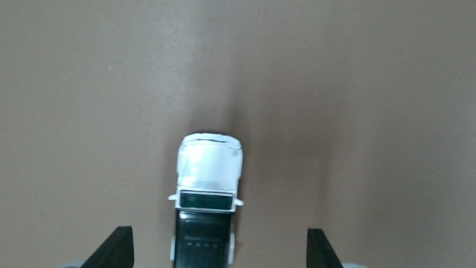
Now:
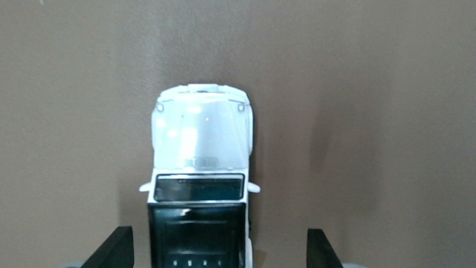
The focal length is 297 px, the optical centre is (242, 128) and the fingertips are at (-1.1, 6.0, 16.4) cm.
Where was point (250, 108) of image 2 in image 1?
[241, 151]
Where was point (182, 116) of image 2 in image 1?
[197, 155]
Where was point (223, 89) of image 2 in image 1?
[225, 138]
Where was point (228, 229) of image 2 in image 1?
[222, 227]
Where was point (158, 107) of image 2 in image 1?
[183, 148]
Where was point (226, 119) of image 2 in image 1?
[225, 159]
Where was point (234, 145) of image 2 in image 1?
[228, 175]
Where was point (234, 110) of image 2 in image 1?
[230, 154]
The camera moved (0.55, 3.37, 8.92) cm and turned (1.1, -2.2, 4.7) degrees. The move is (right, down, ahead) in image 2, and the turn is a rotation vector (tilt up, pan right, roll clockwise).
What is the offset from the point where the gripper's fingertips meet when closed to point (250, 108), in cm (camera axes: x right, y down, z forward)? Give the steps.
Match in image 1: (241, 151)
Lens distortion: small
With the camera's turn undone = (241, 151) rotated by (-1.1, 2.2, -4.7) degrees = (255, 156)
Shift in y = 156 - 108 = 48 px
Pixels from centre = 156 - 128 = 28 px
Depth = (focal length · move down - pixels from centre · move ahead) / shift = (297 · 3.37 - 28 · 8.92) / 48 = (1000.89 - 249.76) / 48 = 751.13 / 48 = 15.6 cm
Right of the camera = (x - centre x) · depth / focal length = (250 - 242) · 15.6 / 297 = 0.4 cm
Down from the camera = (y - centre y) · depth / focal length = (108 - 128) · 15.6 / 297 = -1.1 cm
From the fingertips = (right, down, depth) - fingertips = (0.4, -1.1, 15.6) - (-1.1, 6.0, 16.4) = (1.5, -7.1, -0.8) cm
Between the fingers? no
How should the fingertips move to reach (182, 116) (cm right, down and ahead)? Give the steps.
Match in image 1: (197, 155)
Lens distortion: small
With the camera's turn undone = (197, 155) rotated by (-1.1, 2.2, -4.7) degrees = (211, 164)
Shift in y = 164 - 116 = 48 px
Pixels from centre = 164 - 128 = 36 px
Depth = (focal length · move down - pixels from centre · move ahead) / shift = (297 · 3.37 - 36 · 8.92) / 48 = (1000.89 - 321.12) / 48 = 679.77 / 48 = 14.2 cm
Right of the camera = (x - centre x) · depth / focal length = (182 - 242) · 14.2 / 297 = -2.9 cm
Down from the camera = (y - centre y) · depth / focal length = (116 - 128) · 14.2 / 297 = -0.6 cm
From the fingertips = (right, down, depth) - fingertips = (-2.9, -0.6, 14.2) - (-1.1, 6.0, 16.4) = (-1.8, -6.6, -2.2) cm
Between the fingers? no
